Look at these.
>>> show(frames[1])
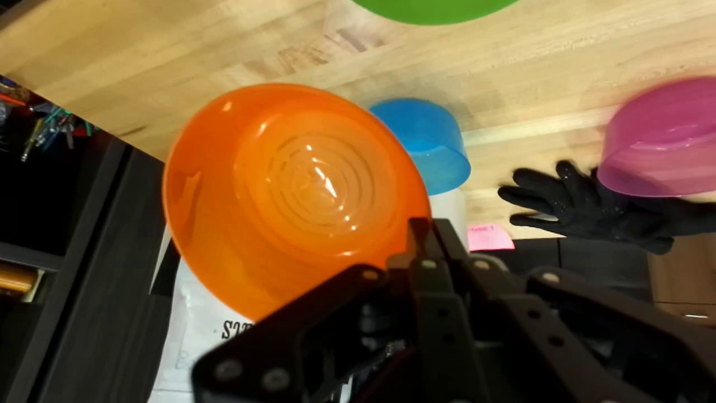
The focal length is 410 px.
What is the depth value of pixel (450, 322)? Approx. 92 mm
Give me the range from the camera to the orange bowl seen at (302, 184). Approx. 203 mm
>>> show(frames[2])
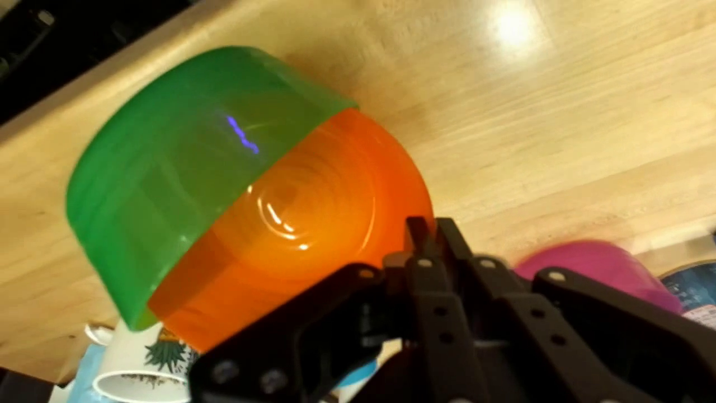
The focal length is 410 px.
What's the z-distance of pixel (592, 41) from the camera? Approx. 185 mm
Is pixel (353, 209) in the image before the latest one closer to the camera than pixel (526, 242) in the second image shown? Yes
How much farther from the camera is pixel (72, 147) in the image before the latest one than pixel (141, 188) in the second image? 605 mm
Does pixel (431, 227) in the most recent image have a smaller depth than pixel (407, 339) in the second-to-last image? No
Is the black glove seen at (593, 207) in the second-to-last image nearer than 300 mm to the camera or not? No
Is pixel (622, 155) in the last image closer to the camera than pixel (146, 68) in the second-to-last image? Yes
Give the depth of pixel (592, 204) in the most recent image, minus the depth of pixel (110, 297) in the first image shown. -447 mm
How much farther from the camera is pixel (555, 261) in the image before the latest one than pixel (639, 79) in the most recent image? 2193 mm
